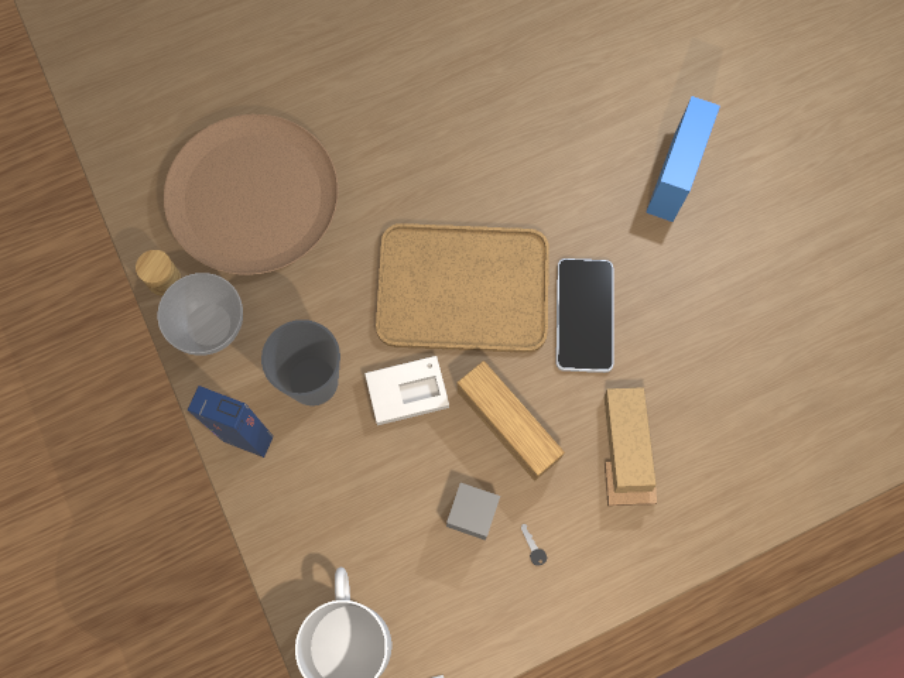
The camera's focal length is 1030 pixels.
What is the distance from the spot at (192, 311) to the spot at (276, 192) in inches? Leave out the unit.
7
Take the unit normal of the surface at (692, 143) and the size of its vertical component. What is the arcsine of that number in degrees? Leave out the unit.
90
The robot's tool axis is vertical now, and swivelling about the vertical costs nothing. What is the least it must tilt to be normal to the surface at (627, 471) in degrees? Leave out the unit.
9
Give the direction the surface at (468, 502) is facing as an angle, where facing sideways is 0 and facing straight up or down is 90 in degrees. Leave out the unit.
90
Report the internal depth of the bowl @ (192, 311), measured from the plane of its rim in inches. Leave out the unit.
2
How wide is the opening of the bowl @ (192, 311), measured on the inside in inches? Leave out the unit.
4
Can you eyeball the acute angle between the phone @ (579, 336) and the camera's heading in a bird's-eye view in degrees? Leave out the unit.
1
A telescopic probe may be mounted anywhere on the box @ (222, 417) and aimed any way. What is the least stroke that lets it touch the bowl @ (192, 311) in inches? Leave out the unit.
3
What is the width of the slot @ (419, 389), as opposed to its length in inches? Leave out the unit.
1
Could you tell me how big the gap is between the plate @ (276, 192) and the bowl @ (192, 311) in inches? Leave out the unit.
1
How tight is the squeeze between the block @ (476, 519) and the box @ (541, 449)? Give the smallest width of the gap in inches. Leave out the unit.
2
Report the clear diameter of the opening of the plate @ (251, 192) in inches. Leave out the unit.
8
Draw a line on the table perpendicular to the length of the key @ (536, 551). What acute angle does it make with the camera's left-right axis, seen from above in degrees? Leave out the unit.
26
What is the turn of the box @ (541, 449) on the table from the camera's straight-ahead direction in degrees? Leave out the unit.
42
